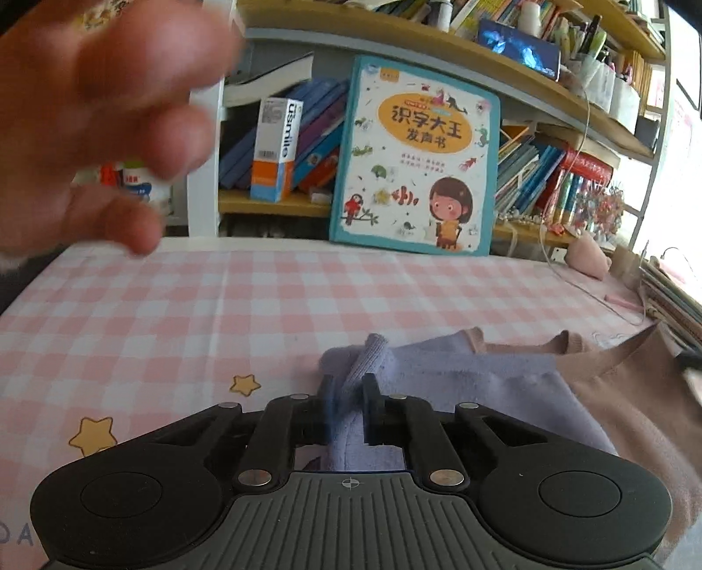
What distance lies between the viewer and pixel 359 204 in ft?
1.390

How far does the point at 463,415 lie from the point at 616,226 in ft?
2.787

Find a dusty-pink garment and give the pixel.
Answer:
[623, 395]

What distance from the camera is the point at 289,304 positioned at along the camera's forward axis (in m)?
0.296

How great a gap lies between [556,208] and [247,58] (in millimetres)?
720

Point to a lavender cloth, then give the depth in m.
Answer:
[474,386], 0.197 m

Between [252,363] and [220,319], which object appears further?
[220,319]

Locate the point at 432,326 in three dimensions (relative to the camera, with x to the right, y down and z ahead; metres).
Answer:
(0.076, 0.023, 0.302)

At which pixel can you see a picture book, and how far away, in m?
(417, 162), 0.425 m

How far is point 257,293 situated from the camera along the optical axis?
0.303 metres

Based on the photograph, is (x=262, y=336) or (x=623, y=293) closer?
(x=262, y=336)

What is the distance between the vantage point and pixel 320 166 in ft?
1.543

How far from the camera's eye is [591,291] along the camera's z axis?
469 mm

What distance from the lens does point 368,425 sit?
0.096 meters

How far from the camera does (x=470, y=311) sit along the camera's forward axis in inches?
13.28

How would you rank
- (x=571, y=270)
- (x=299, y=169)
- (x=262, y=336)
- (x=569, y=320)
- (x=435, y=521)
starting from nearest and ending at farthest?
(x=435, y=521) → (x=262, y=336) → (x=569, y=320) → (x=299, y=169) → (x=571, y=270)

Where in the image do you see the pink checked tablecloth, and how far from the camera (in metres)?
[176,316], 0.253 metres

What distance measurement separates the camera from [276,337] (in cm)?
25.3

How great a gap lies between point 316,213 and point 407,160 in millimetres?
147

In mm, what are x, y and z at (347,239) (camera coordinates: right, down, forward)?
(-7, -84, 429)

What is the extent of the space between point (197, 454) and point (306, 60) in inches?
17.94
